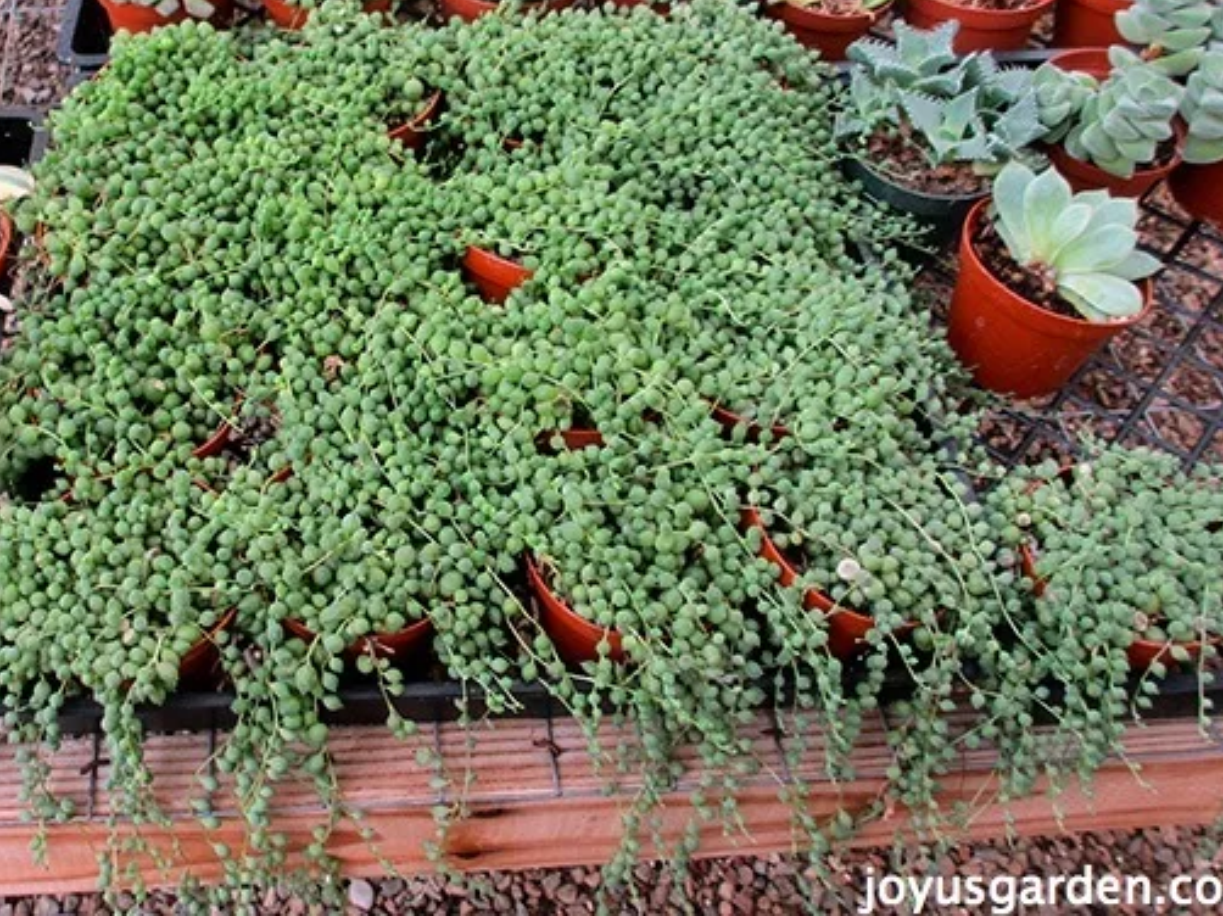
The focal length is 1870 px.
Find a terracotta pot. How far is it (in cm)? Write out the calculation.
Location: (1017, 330)
Edge pixels: (956, 293), (1080, 366)
Size in pixels = √((1080 - 956)² + (366 - 293)²) = 144 px
Physical size ≈ 7.8 cm
Depth = focal length × physical size / size in pixels = 1870 × 7.8 / 144 = 101.3 cm
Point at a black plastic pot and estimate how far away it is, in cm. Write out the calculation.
Location: (917, 208)
Edge pixels: (841, 162), (958, 235)
Size in pixels = √((958 - 841)² + (235 - 162)²) = 138 px
Physical size ≈ 7.9 cm
Depth = focal length × physical size / size in pixels = 1870 × 7.9 / 138 = 107.1 cm
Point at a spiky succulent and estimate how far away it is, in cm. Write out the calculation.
Location: (939, 98)
Edge pixels: (851, 71), (1043, 130)
Size in pixels = √((1043 - 851)² + (130 - 71)²) = 201 px
Physical size ≈ 11.6 cm
Depth = focal length × physical size / size in pixels = 1870 × 11.6 / 201 = 107.9 cm
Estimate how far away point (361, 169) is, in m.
1.033
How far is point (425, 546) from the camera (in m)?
0.885
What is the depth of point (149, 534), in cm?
89.8
